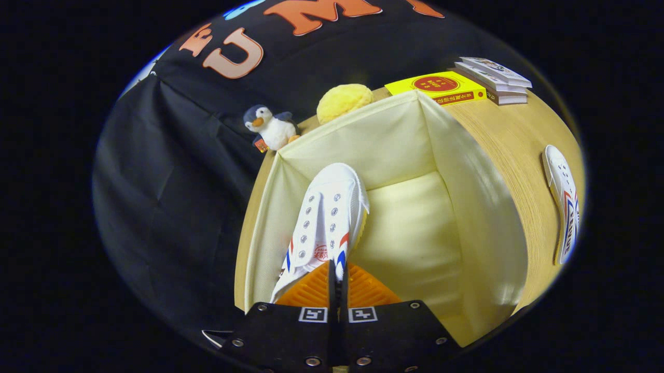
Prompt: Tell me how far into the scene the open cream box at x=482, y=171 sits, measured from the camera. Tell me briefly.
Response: Close to 2.9 in.

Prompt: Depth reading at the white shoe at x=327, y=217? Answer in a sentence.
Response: Its depth is about 6.3 in.

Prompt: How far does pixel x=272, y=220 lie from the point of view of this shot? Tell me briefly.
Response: 7.1 in from the camera.

